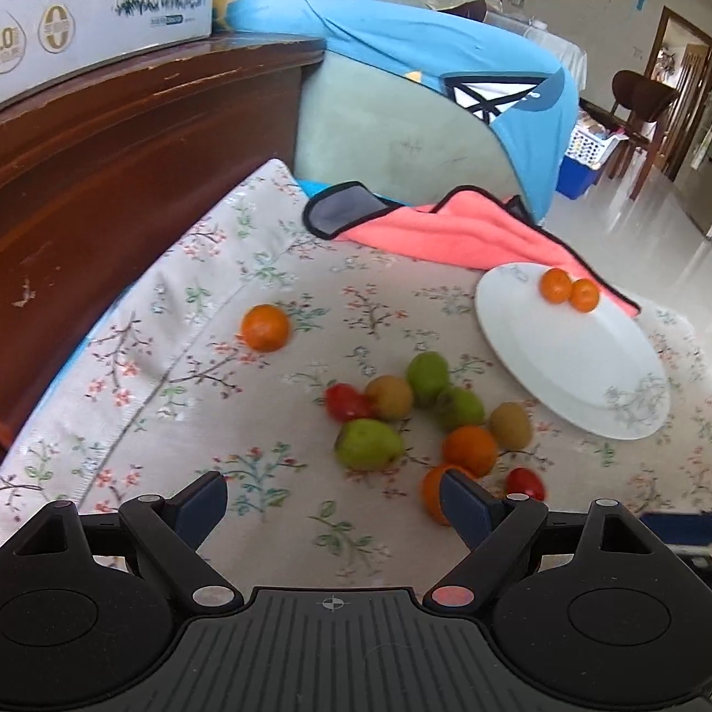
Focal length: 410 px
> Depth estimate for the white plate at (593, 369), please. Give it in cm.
29.7 centimetres.
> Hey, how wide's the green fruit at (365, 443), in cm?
3.6 centimetres.
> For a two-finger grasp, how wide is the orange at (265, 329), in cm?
3.1 centimetres.
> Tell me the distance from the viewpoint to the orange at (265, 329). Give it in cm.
25.4 centimetres.
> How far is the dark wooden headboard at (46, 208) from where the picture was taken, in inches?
6.4 inches.
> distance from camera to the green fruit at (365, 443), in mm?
207 millimetres.
